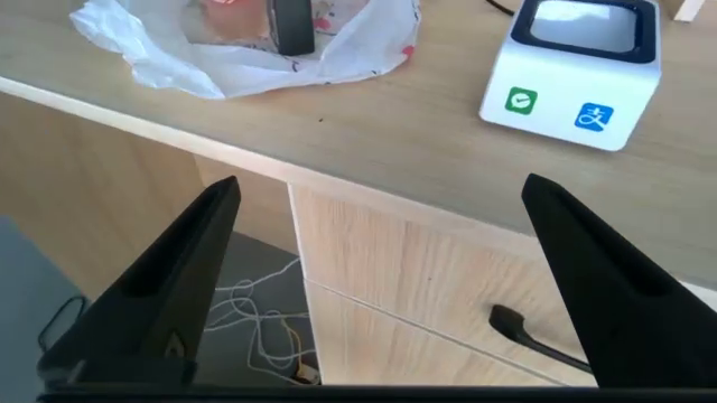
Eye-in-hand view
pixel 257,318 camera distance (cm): 111.3
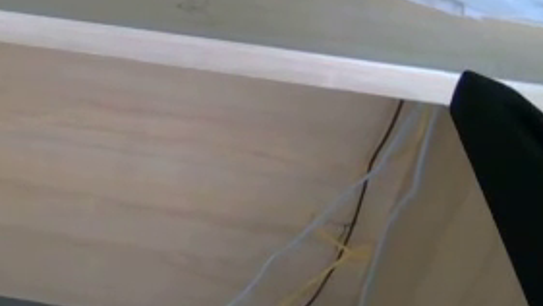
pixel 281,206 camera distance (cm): 97.0
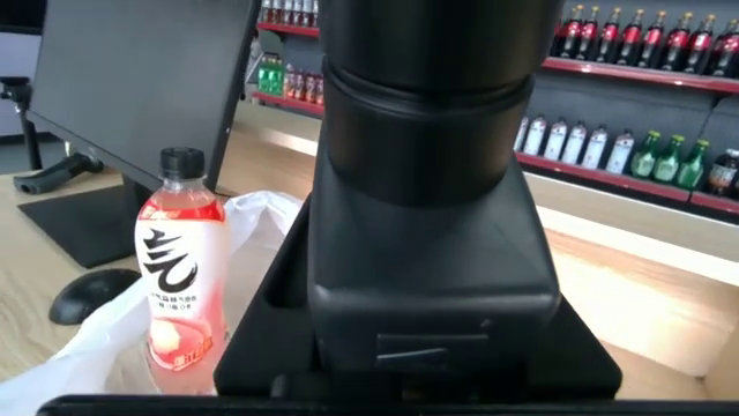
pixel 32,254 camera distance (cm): 46.6
